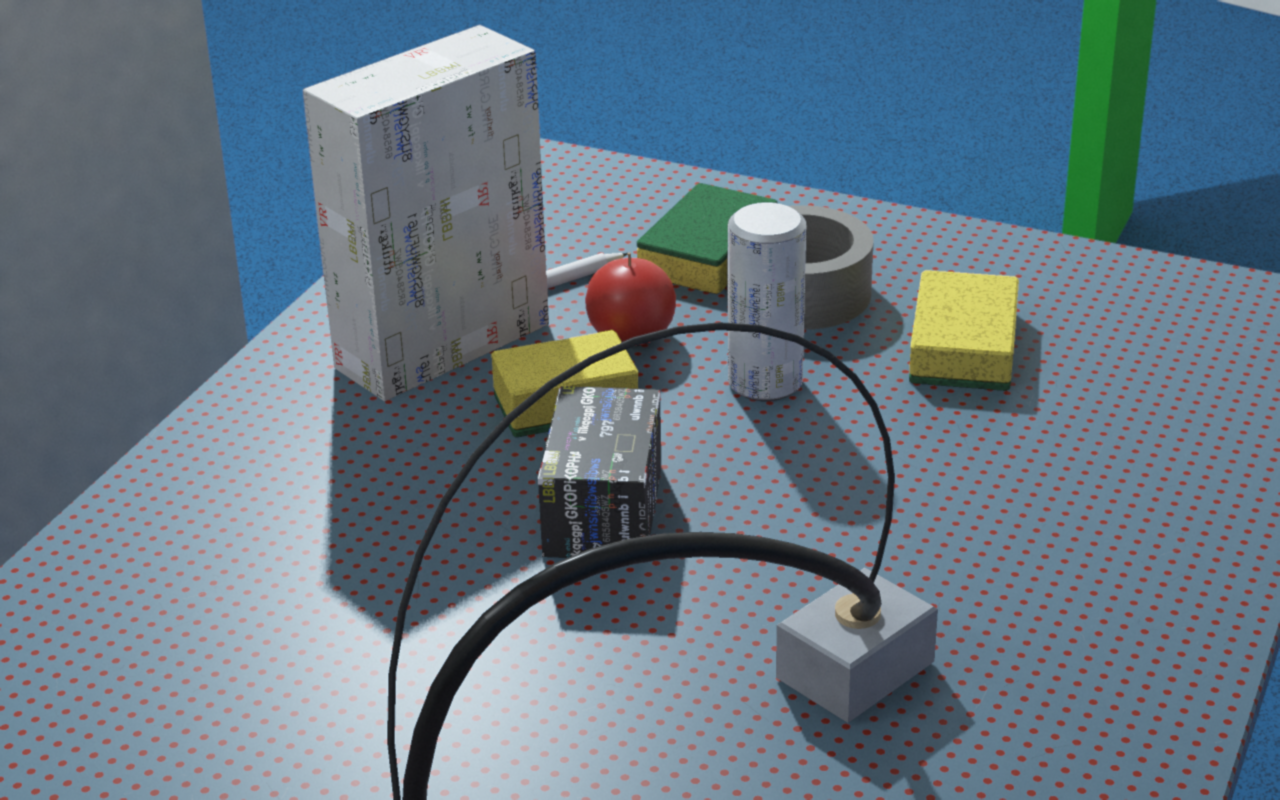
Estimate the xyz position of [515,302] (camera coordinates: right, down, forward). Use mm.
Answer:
(-91, -71, 1626)

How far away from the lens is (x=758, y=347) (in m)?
1.54

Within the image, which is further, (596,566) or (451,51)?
(451,51)

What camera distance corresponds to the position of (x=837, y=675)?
4.163 feet

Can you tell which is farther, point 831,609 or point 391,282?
point 391,282

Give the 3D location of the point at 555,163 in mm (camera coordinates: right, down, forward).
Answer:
(-72, -200, 1882)

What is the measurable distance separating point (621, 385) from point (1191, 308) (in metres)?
0.45

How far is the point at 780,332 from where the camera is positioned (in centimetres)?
108.4

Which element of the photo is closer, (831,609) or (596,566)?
(596,566)

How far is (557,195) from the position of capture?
183.4 cm

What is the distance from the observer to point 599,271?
161.7cm

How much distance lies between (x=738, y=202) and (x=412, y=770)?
0.80 meters

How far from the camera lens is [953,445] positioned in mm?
1517

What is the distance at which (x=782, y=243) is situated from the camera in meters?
1.50

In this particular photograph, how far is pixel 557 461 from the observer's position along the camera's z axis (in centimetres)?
140.1

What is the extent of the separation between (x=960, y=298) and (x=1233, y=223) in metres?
1.72

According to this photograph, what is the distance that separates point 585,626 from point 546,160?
0.63 metres
